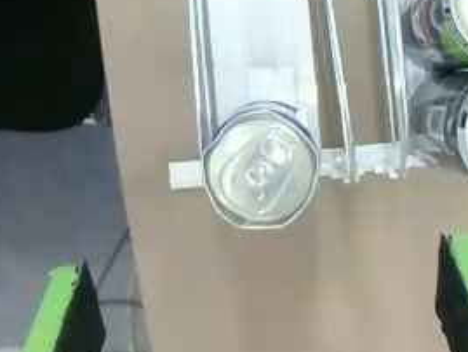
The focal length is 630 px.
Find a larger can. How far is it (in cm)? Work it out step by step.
Location: (263, 154)
Opposite edges: (204, 164), (319, 164)
Apparent span = 319 - 204 = 115 px
Physical span ≈ 4.9 cm
Distance from the camera = focal length · physical span / apparent span = 630 · 4.9 / 115 = 26.8 cm
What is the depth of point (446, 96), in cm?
30.9
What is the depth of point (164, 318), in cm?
41.6
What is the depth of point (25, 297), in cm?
135.7
